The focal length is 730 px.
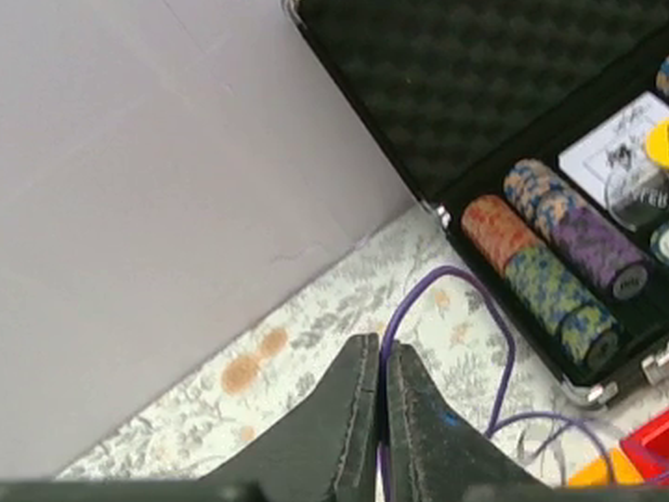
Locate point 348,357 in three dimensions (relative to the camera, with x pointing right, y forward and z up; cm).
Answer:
(0.3, 12.7, -1.9)

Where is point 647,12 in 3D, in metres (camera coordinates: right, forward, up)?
(0.247, 0.559, 0.188)

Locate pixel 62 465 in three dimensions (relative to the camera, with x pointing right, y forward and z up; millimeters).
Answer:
(-256, 701, -203)

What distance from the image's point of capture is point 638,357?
422 mm

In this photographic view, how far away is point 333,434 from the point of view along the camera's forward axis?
3.63 inches

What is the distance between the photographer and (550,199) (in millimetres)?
521

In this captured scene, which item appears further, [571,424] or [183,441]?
[183,441]

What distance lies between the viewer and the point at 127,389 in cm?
67.5

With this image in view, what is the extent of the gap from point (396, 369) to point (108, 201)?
1.578ft

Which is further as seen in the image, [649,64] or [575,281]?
[649,64]

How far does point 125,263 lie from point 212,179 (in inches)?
3.90

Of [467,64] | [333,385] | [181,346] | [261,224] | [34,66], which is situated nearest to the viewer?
[333,385]

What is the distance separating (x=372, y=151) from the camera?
620 mm

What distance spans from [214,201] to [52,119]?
0.14 meters

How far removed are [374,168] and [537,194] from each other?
15.6cm

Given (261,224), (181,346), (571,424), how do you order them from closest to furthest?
(571,424)
(261,224)
(181,346)

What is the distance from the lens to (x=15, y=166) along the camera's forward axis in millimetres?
525

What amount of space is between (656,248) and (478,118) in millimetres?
170

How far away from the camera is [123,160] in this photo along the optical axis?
1.800ft

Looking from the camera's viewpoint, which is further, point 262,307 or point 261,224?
point 262,307

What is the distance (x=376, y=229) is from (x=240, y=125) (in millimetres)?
171

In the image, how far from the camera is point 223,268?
0.64 metres

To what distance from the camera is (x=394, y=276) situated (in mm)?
623
